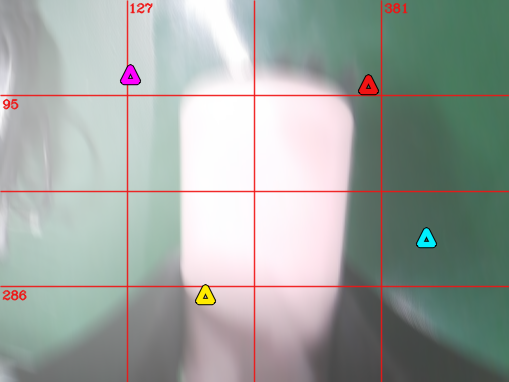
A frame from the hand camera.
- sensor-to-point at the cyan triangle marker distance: 21.3 centimetres
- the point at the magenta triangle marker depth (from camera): 21.7 centimetres
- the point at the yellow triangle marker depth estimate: 10.4 centimetres
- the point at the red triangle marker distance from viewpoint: 19.4 centimetres
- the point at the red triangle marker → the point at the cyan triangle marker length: 8.4 centimetres
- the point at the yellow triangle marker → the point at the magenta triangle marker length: 15.3 centimetres
